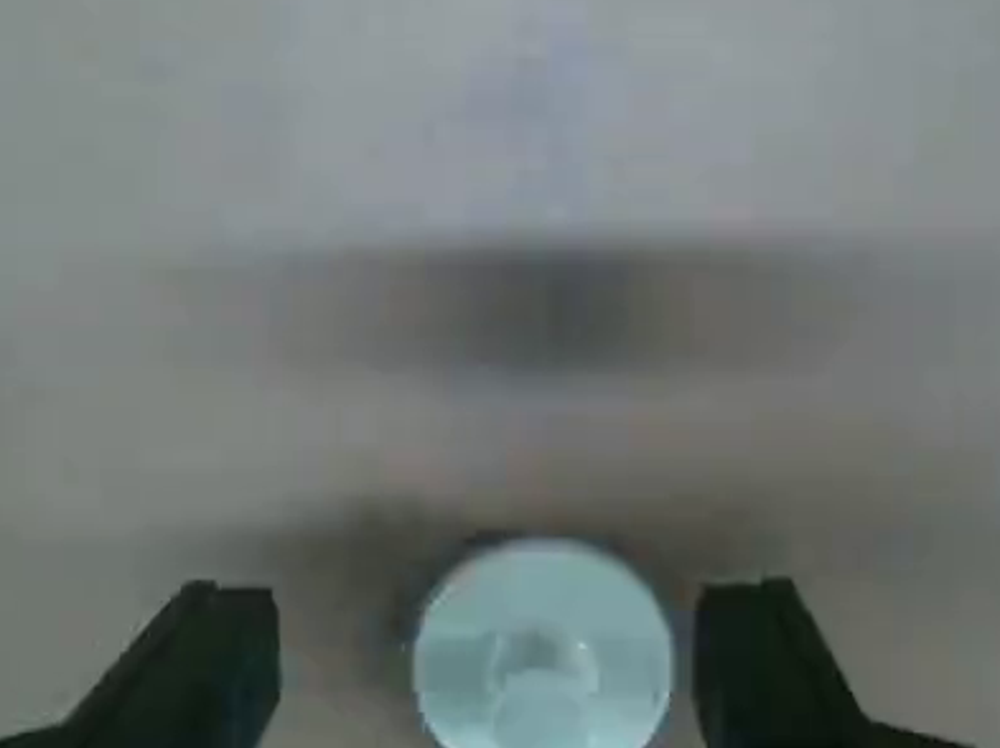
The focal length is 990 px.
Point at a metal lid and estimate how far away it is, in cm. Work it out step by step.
Position in the image: (540, 667)
Edge pixels: (410, 666), (675, 666)
Apparent size = 675 - 410 = 265 px
Real size ≈ 6.2 cm
Depth = focal length × real size / apparent size = 990 × 6.2 / 265 = 23.2 cm
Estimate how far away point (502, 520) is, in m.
0.233
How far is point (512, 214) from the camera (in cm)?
22.4
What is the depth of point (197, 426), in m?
0.231
